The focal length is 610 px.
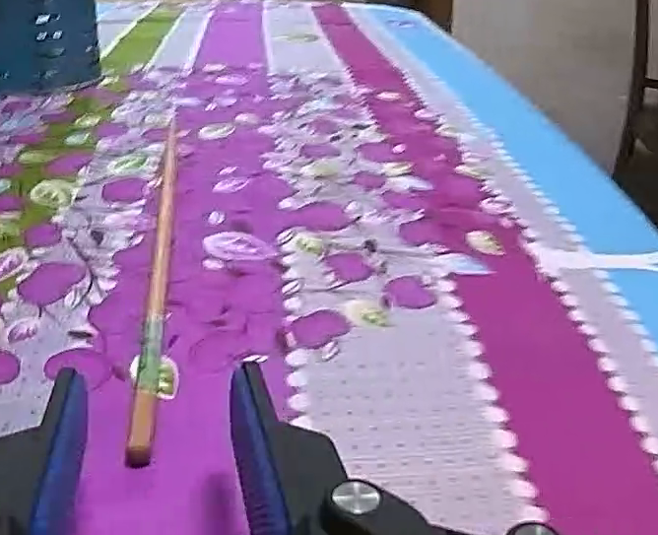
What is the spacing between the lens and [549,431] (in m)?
0.163

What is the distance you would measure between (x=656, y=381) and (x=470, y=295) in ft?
0.252

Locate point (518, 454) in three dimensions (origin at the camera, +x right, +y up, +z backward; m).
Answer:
(0.054, -0.050, -0.156)

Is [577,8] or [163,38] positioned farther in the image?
[577,8]

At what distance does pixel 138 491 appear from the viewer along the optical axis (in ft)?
0.436

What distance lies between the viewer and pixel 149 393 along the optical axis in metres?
0.154

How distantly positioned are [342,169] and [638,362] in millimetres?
168

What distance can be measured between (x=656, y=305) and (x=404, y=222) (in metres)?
0.115

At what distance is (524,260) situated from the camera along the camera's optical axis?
240 mm

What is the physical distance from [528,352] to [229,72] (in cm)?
33.0

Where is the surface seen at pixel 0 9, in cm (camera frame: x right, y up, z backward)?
(-21.7, 18.1, -34.4)

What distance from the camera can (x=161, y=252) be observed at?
213 mm

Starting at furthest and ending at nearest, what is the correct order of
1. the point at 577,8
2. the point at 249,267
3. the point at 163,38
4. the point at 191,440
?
the point at 577,8 > the point at 163,38 > the point at 249,267 > the point at 191,440

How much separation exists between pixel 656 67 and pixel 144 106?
1850 mm

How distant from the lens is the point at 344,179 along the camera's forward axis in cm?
28.6

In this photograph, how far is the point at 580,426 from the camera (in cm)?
16.6

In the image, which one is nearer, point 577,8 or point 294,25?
point 294,25

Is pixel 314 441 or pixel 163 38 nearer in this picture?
pixel 314 441

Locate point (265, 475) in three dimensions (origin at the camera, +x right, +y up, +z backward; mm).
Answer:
(-9, -32, -89)

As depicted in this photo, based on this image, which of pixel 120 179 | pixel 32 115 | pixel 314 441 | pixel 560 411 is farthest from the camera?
pixel 32 115

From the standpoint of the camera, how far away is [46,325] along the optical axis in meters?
0.178

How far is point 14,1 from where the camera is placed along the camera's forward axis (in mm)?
342

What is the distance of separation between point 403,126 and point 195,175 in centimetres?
14.2
